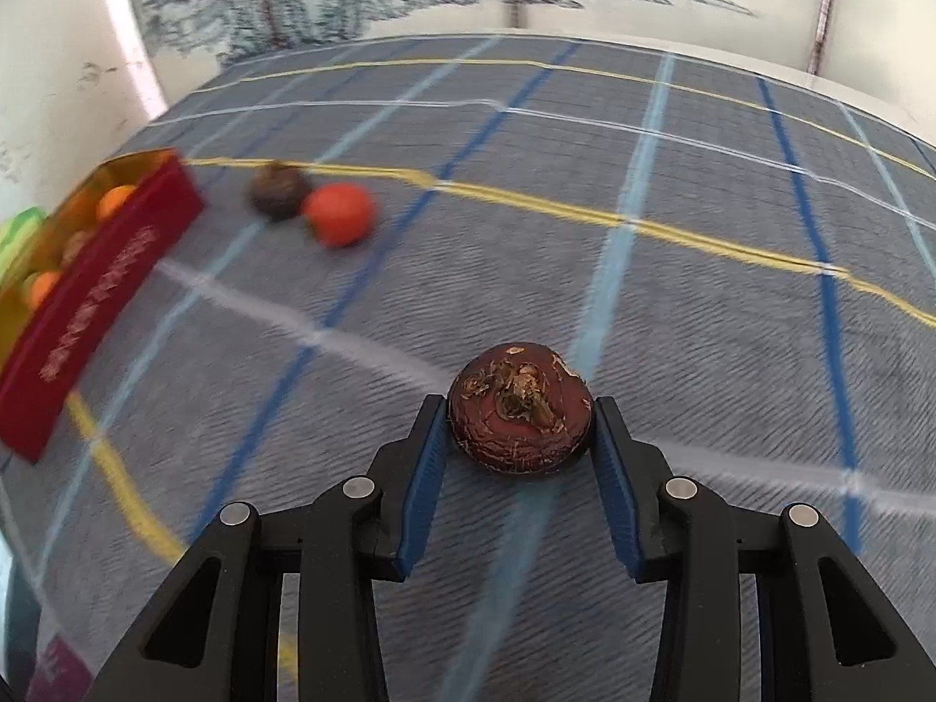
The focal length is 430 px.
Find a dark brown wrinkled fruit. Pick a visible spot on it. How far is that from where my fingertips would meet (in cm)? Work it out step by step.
Where the fingertips would meet: pixel (520, 413), depth ~ 12.9 cm
Dark brown wrinkled fruit: pixel (517, 408), depth ~ 10.6 cm
Ahead = object depth - fingertip depth = 10.6 - 12.9 = -2.3 cm
Right of the fingertips ~ -0.1 cm
Down from the fingertips ~ -0.8 cm
Straight-line distance = sqrt(ahead**2 + right**2 + down**2) = sqrt((-2.3)**2 + (-0.1)**2 + (-0.8)**2) = 2.4 cm
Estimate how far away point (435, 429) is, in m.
0.103
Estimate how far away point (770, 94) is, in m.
0.333
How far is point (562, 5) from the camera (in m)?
0.558
